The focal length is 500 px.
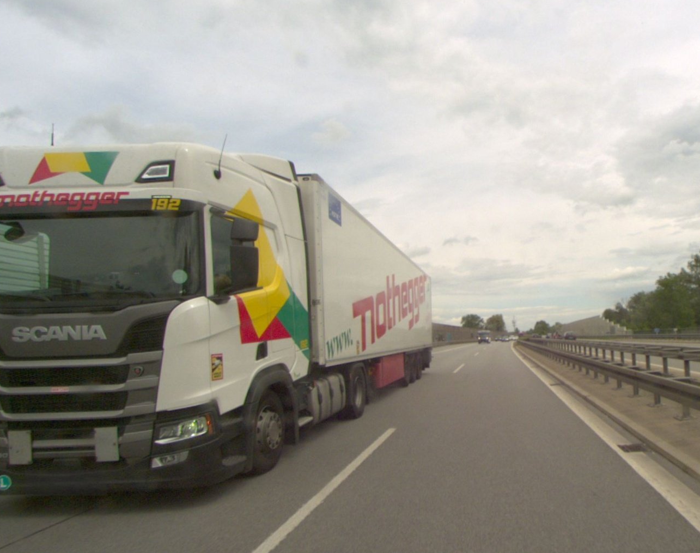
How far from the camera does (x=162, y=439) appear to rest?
5051 mm

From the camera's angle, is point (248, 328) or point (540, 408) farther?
point (540, 408)

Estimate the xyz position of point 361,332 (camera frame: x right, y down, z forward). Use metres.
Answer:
(0.29, 1.08, 9.87)

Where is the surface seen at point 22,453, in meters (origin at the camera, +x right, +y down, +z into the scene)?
(-2.87, 1.67, 5.42)

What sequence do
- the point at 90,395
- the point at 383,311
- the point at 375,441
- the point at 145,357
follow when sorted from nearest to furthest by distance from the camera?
the point at 145,357
the point at 90,395
the point at 375,441
the point at 383,311

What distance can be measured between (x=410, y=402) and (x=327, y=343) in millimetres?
4884

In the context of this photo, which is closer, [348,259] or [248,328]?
[248,328]

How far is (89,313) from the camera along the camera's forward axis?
535 centimetres

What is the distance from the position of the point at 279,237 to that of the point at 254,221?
549 millimetres

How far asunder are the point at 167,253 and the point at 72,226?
68.9 inches

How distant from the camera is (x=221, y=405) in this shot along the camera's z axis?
5257mm

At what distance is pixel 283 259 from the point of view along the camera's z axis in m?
6.89

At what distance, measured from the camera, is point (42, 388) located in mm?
5528

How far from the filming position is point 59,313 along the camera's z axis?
18.3 ft

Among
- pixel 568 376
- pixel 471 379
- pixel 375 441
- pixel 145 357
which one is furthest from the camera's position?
pixel 471 379

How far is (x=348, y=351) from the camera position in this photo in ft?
29.5

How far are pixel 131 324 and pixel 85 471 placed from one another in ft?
4.67

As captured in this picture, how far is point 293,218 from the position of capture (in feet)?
23.8

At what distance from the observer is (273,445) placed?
6.14 m

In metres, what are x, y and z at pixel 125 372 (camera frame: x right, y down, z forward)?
(-1.92, 0.90, 5.16)

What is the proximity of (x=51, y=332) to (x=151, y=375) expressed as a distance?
1.00 m

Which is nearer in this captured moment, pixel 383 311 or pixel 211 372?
pixel 211 372

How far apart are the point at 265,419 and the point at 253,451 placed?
482 millimetres
